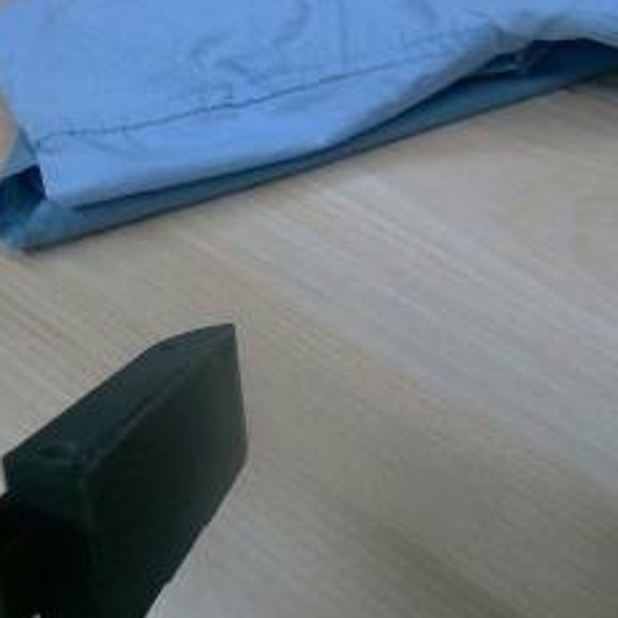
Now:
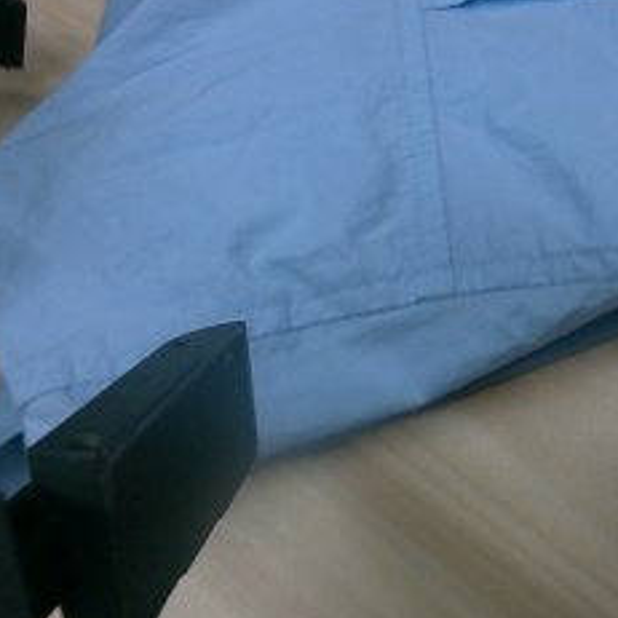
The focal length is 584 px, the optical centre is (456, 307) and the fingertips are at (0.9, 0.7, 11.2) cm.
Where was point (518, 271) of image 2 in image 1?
[387, 57]
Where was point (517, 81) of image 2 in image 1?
out of view
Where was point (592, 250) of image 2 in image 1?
[433, 37]
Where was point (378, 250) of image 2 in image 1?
[295, 51]
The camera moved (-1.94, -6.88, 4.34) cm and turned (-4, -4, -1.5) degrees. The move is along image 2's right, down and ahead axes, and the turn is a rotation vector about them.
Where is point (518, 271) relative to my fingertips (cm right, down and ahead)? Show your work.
Match in image 1: (387, 57)
Lens distortion: small
With the camera's turn undone = (387, 57) rotated by (4, 4, 1.5) degrees = (434, 7)
Disparity in y = 7 - 271 = -264 px
Pixels from centre = 7 - 307 = -300 px
Depth = (focal length · move down - pixels from centre · move ahead) / disparity = (584 · (-6.88) - (-300) · 4.34) / (-264) = (-4017.92 - (-1302)) / (-264) = -2715.92 / (-264) = 10.3 cm
Right of the camera = (x - centre x) · depth / focal length = (518 - 456) · 10.3 / 584 = 1.1 cm
Down from the camera = (y - centre y) · depth / focal length = (271 - 307) · 10.3 / 584 = -0.6 cm
Offset = (right, down, depth) - fingertips = (1.1, -0.6, 10.3) - (0.9, 0.7, 11.2) = (0.2, -1.3, -0.9) cm
Would the fingertips close on that exact spot? maybe
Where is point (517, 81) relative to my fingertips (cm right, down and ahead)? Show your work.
Match in image 1: out of view, so can't triangulate
Depth by eye ≈ 13.7 cm
Right of the camera = (x - centre x) · depth / focal length = (517 - 456) · 13.7 / 584 = 1.4 cm
Down from the camera = (y - centre y) · depth / focal length = (81 - 307) · 13.7 / 584 = -5.3 cm
Offset = (right, down, depth) - fingertips = (1.4, -5.3, 13.7) - (0.9, 0.7, 11.2) = (0.5, -6.0, 2.5) cm
Would the fingertips close on that exact spot? no
